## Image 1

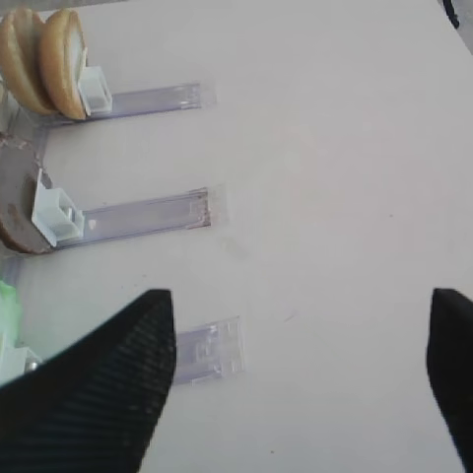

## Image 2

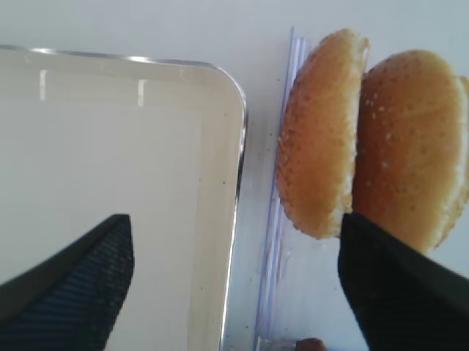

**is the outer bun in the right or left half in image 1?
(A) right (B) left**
(B)

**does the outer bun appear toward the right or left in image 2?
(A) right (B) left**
(A)

